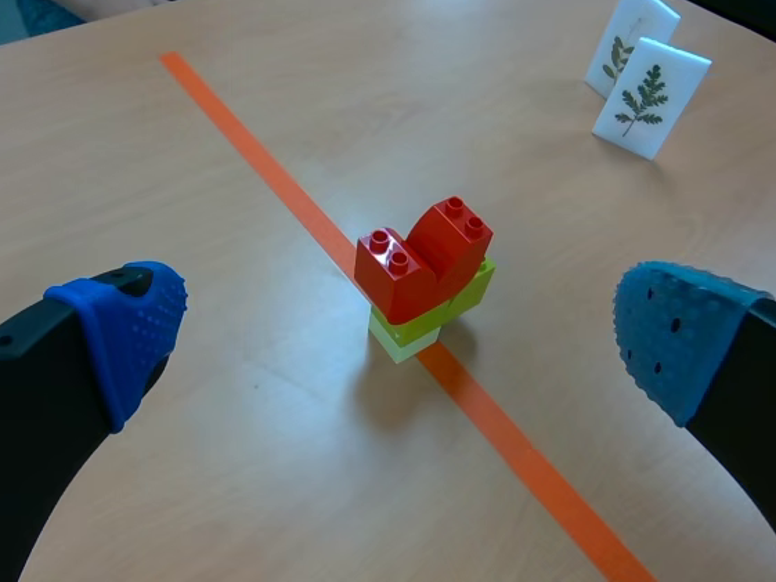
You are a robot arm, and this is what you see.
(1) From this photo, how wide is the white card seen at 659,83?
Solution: about 2.2 inches
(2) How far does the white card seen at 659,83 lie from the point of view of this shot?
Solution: about 16.9 inches
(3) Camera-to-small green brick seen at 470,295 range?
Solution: about 12.2 inches
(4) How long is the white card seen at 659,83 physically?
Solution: about 3.3 inches
